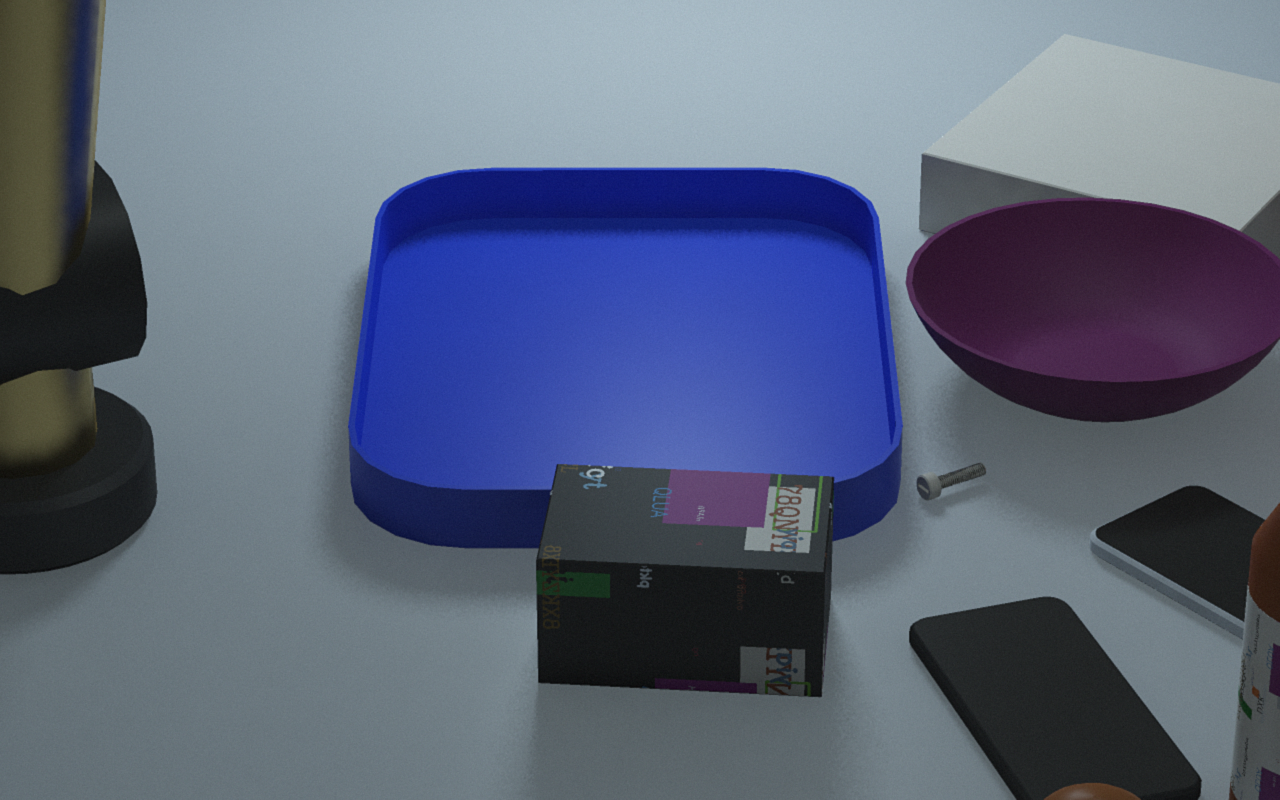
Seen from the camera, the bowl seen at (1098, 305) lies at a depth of 1.8 m.
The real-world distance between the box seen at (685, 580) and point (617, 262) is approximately 0.4 m.
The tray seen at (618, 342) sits 1.8 m from the camera.
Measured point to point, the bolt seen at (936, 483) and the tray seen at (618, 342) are 0.2 m apart.
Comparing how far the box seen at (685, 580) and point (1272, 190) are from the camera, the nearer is the box seen at (685, 580).
